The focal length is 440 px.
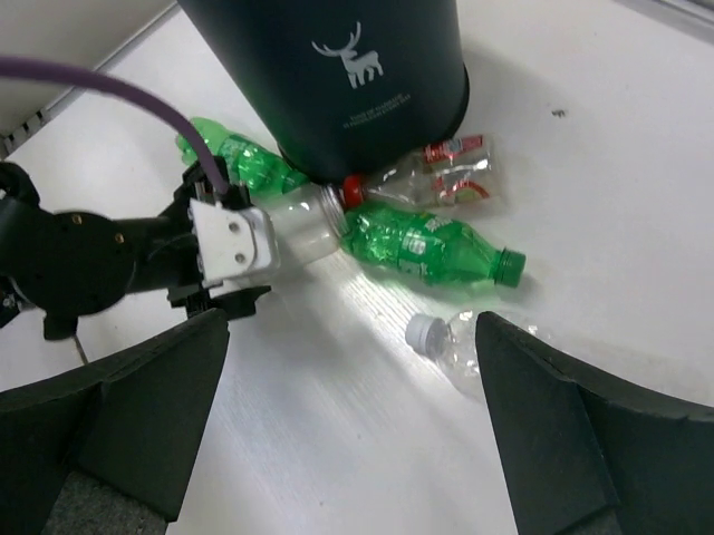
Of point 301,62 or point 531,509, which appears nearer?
point 531,509

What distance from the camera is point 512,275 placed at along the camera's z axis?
0.358 m

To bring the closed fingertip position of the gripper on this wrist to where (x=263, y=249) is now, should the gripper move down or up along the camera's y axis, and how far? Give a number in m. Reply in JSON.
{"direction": "up", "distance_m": 0.029}

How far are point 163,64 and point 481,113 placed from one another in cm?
48.8

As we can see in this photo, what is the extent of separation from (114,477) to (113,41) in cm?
86.3

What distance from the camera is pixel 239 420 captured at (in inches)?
16.23

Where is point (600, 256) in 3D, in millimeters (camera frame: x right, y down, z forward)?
(204, -6, 379)

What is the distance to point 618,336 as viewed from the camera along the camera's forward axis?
0.353 meters

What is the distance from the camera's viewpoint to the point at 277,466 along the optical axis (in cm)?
38.7

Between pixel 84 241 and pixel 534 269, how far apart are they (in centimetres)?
34.1

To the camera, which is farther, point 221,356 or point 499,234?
point 499,234

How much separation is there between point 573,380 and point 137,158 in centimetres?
63.7

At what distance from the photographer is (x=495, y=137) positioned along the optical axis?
0.450 metres

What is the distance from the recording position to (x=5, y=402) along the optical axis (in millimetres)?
72

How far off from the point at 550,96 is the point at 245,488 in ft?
1.585

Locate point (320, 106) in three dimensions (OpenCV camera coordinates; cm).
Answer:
(-3.8, -13.1, 36.3)

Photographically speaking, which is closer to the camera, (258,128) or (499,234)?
(499,234)

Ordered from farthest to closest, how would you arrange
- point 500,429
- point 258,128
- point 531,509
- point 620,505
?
point 258,128
point 500,429
point 531,509
point 620,505

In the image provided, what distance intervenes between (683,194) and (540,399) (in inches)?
15.21

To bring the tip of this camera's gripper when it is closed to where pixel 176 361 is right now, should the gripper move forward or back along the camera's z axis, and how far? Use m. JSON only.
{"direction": "back", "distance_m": 0.038}

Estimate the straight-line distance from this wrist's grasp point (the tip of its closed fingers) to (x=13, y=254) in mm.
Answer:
175

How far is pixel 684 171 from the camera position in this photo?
387 millimetres

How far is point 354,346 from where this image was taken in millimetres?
409

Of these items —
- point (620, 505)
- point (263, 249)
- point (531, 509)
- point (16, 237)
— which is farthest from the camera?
point (263, 249)

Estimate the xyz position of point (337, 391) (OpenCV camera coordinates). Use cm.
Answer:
(-2.7, 11.6, 39.8)

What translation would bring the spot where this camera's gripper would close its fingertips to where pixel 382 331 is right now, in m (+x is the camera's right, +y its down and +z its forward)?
(0.020, 0.043, 0.258)

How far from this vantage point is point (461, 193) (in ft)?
1.310
